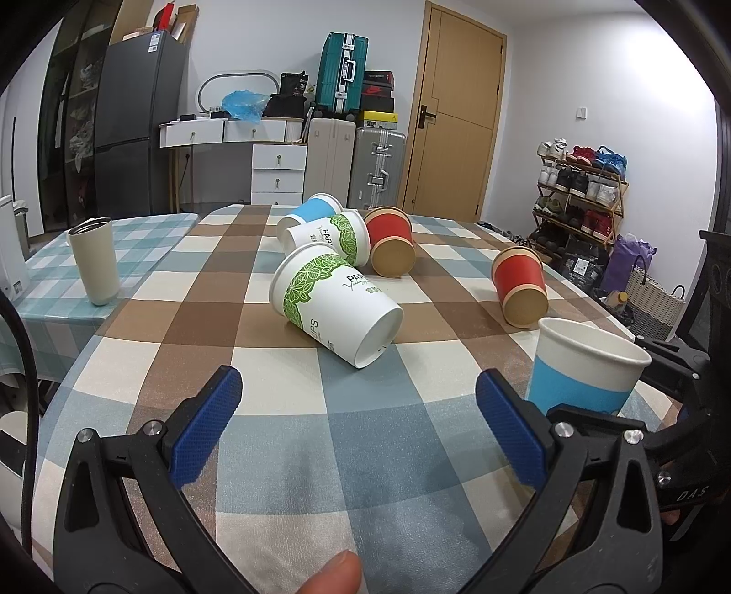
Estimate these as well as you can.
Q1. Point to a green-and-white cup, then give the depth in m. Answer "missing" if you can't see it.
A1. (334, 304), 0.22 metres

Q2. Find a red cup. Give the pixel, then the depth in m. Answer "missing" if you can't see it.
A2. (391, 247), 0.37 metres

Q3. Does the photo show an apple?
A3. No

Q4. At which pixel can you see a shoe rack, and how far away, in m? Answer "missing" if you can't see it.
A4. (580, 192), 1.53 metres

